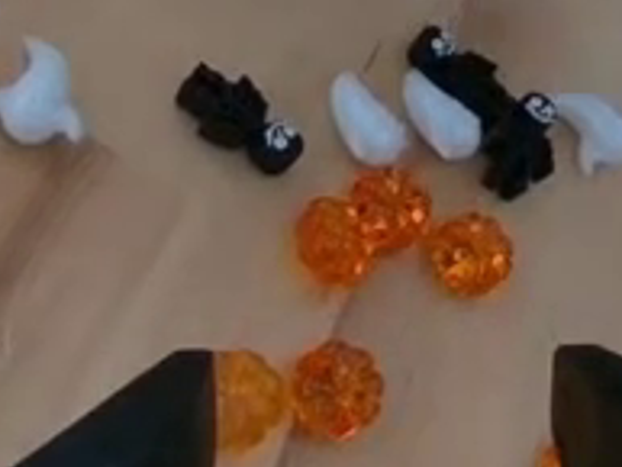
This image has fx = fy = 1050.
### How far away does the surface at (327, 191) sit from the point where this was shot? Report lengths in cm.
27.9 cm

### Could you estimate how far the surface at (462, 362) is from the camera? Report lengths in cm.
27.5 cm

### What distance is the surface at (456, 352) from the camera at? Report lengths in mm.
275 mm

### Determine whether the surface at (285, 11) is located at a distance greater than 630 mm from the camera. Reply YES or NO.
NO

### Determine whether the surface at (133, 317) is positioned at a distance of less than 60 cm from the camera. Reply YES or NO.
YES

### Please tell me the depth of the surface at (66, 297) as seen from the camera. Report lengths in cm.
24.0 cm

